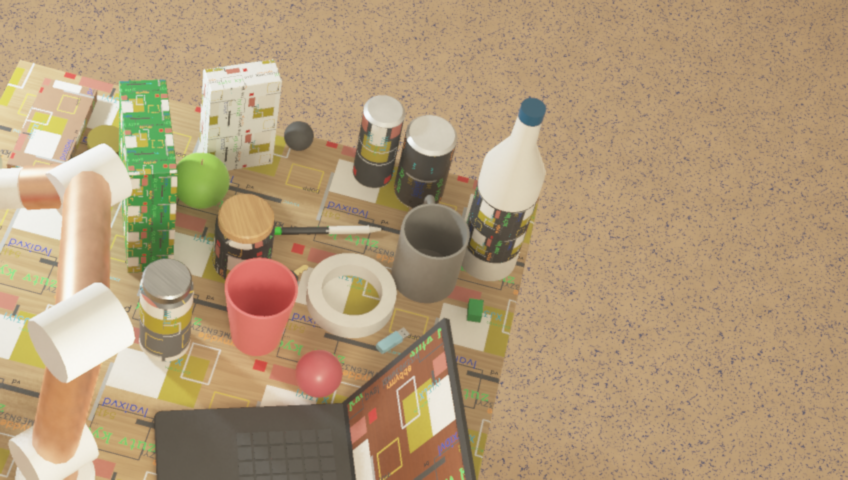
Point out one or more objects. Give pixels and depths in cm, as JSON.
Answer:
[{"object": "bottle", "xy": [506, 197], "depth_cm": 196.6}, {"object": "jar", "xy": [165, 309], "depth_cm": 187.1}]

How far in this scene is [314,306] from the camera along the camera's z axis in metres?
2.018

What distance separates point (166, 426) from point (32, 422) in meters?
0.153

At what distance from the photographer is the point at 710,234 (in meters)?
3.387

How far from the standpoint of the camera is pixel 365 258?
207.1 cm

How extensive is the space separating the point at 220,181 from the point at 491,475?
43.74 inches

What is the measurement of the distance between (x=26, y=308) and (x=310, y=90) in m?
1.540

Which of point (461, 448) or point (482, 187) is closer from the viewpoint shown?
point (461, 448)

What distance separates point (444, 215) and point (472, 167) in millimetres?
1349

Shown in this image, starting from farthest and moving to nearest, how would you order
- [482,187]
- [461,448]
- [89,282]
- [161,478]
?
[482,187]
[161,478]
[461,448]
[89,282]

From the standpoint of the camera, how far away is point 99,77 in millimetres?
3389

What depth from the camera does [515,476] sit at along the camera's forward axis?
299.2 cm

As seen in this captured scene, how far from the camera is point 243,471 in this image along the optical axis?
1.886 m

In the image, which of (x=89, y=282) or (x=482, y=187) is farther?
(x=482, y=187)

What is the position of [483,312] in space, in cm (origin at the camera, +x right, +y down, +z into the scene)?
(7.5, 9.2, 207.9)

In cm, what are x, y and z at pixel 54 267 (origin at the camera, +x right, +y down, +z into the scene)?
(-45.4, 3.4, 202.3)

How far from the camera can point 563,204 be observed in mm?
3376

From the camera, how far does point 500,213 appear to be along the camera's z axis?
78.45 inches
